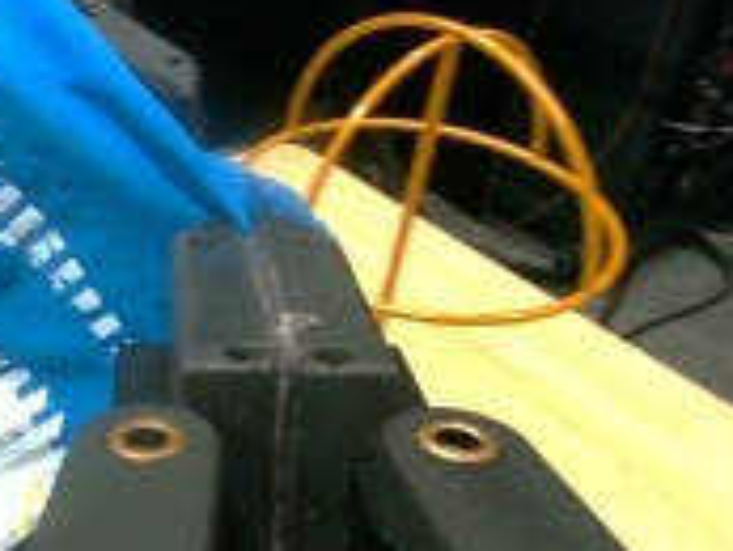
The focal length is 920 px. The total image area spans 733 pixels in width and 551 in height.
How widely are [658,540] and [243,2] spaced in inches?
48.05

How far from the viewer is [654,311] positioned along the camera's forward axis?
188.2 cm

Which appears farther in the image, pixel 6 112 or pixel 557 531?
pixel 6 112

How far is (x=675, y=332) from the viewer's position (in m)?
1.838

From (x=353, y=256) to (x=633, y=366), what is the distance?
20.1cm

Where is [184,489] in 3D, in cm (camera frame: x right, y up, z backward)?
(-1.3, -1.6, -6.7)

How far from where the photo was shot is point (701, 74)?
2005 mm

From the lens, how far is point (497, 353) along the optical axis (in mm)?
635

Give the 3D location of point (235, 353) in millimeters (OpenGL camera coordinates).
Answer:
(-12, -7, -86)

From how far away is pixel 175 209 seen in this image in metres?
0.147

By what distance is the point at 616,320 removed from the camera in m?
1.840

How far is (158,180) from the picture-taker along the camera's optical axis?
0.147 m

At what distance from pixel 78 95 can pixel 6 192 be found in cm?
2.1

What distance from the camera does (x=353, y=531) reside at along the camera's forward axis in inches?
3.38

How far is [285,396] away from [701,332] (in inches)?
73.55

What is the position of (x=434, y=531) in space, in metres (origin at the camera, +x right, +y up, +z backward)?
(0.004, -0.018, -0.067)

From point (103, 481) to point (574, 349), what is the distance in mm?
608

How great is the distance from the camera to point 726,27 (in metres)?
2.041

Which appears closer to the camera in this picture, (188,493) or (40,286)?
(188,493)

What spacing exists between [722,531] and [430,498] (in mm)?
512
